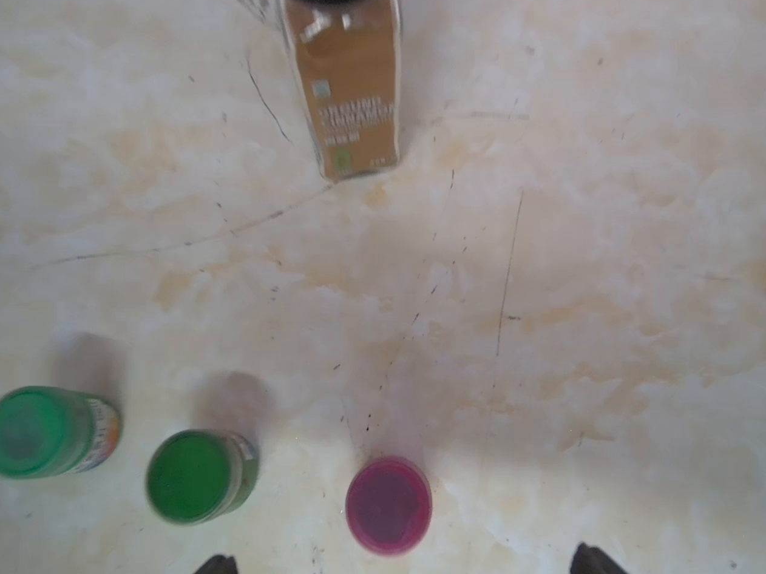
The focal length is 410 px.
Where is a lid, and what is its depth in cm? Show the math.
Pixel: (390, 500)
Edges: (345, 506), (431, 506)
Size in the image = 431 - 345 = 86 px
True size ~ 3.2 cm
Depth = focal length * true size / size in the image = 410 * 3.2 / 86 = 15.3 cm
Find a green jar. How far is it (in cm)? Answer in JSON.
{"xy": [50, 429], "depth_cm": 15.5}
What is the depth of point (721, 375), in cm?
20.4
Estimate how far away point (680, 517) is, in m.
0.189
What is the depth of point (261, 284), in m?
0.204
